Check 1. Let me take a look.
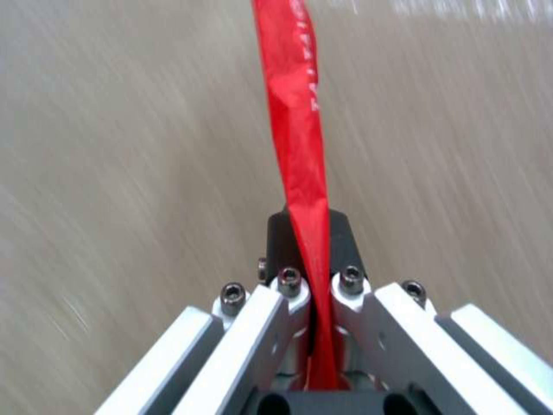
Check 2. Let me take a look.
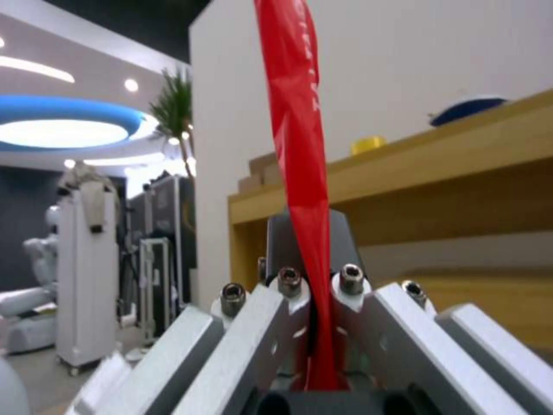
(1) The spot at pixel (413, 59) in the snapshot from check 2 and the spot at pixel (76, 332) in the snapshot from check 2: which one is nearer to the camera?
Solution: Between the spot at pixel (413, 59) in the snapshot from check 2 and the spot at pixel (76, 332) in the snapshot from check 2, the one closer to the camera is the spot at pixel (413, 59) in the snapshot from check 2.
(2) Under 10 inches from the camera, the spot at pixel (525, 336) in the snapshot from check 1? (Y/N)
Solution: Y
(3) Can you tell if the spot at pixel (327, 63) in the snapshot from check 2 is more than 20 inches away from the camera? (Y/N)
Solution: Y
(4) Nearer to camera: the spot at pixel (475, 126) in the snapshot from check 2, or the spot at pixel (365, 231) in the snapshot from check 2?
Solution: Out of the spot at pixel (475, 126) in the snapshot from check 2 and the spot at pixel (365, 231) in the snapshot from check 2, closest to the camera is the spot at pixel (475, 126) in the snapshot from check 2.
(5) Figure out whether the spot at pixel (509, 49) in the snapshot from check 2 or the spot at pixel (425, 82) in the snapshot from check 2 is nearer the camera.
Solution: Comparing the spot at pixel (425, 82) in the snapshot from check 2 with the spot at pixel (509, 49) in the snapshot from check 2, the nearer to the camera is the spot at pixel (509, 49) in the snapshot from check 2.
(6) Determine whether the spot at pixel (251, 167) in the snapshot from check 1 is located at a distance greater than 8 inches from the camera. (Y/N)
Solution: Y
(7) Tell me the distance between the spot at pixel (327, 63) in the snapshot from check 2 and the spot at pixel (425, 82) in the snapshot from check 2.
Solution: The spot at pixel (327, 63) in the snapshot from check 2 and the spot at pixel (425, 82) in the snapshot from check 2 are 19 inches apart.
